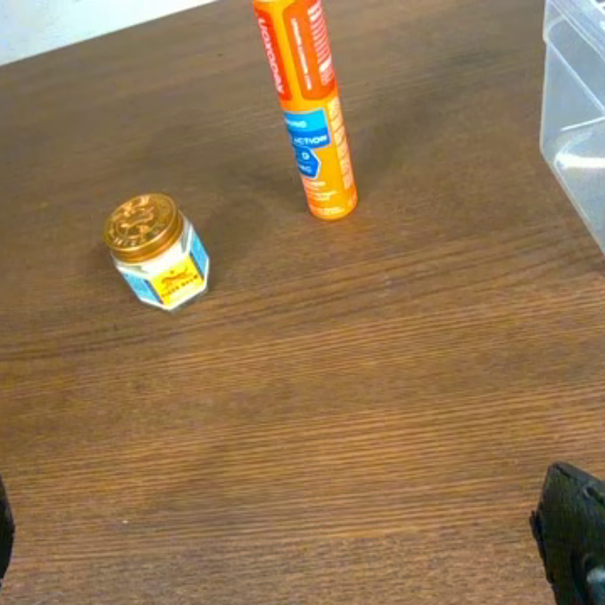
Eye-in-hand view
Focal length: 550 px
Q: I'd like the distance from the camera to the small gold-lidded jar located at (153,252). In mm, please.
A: 262
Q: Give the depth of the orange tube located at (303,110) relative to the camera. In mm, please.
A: 254
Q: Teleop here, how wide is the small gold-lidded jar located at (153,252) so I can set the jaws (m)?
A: 0.043
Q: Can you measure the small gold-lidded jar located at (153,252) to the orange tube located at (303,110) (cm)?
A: 9.7
